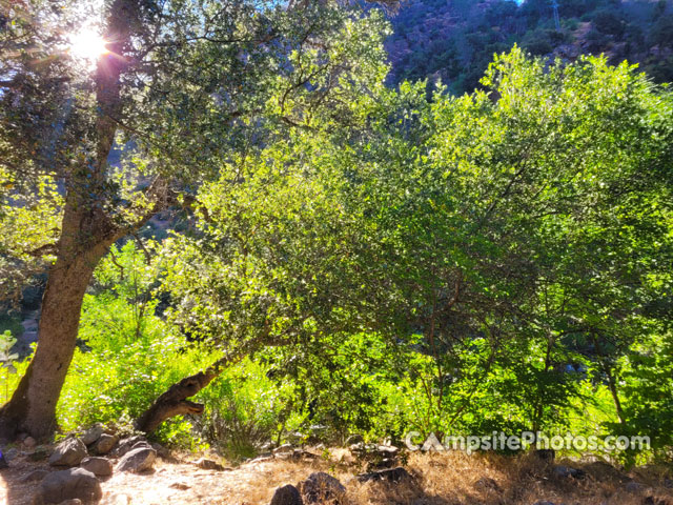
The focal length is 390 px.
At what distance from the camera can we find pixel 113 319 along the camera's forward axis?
1723 cm

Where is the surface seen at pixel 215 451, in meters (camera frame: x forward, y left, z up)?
(10.34, 3.19, -5.24)

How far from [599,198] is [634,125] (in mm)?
2635

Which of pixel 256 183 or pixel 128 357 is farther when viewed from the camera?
pixel 128 357

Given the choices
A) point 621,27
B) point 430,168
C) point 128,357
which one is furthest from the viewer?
point 621,27

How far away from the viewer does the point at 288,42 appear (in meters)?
8.80

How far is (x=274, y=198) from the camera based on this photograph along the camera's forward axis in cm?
754

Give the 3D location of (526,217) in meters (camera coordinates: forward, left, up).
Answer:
(7.45, -3.60, 0.67)

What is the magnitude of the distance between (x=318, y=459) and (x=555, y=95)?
977 cm

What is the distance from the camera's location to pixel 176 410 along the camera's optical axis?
341 inches

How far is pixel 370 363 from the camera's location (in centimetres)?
638

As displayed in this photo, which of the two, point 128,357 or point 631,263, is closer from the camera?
point 631,263

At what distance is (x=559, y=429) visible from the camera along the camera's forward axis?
341 inches

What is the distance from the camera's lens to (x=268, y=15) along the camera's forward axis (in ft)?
28.9

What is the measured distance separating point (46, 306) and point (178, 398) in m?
3.38

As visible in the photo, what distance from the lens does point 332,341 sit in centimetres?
621

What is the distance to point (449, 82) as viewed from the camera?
238 feet

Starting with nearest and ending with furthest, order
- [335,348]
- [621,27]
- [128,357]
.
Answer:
[335,348] → [128,357] → [621,27]

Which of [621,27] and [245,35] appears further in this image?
[621,27]

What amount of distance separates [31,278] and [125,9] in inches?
217

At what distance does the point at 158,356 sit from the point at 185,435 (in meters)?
2.09

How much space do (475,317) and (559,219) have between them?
3.41 meters

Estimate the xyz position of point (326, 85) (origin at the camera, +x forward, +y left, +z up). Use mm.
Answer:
(13016, 331, 5518)
